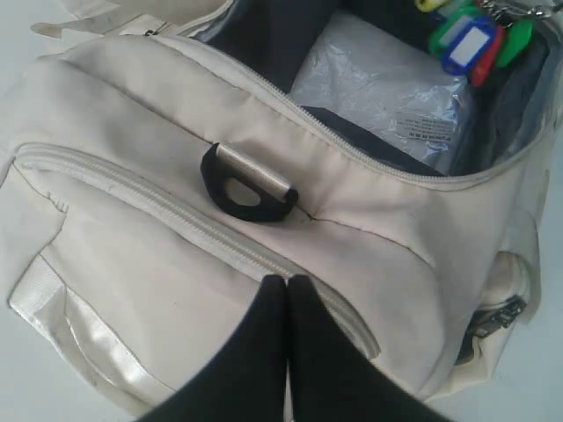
Estimate the distance between the camera and point (519,287). Roughly is fine. Spell it out.
Answer: Twenty-one centimetres
How much larger is the depth of point (431,144) than that of point (157,91)? Roughly is fine. Spell it out.
Answer: Eighteen centimetres
Estimate the distance between the camera and point (302,128). Roughly is fine. Spell it out.
Answer: Twenty-one centimetres
Compare the depth of point (104,267) and point (240,97). Which is farther?
Answer: Point (104,267)
distance from camera to point (135,190)? Roughly is fine. Spell it out.
Answer: Eighteen centimetres
Tell me how far it is between point (135,190) and point (104,267). Roughly is fine. Spell it out.
Answer: Thirteen centimetres
